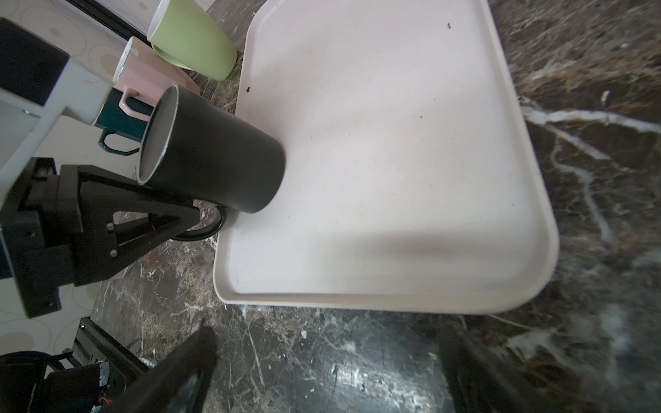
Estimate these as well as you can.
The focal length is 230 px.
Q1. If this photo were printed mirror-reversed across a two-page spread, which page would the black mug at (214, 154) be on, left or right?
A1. right

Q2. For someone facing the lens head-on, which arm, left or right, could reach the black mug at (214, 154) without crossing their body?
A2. right

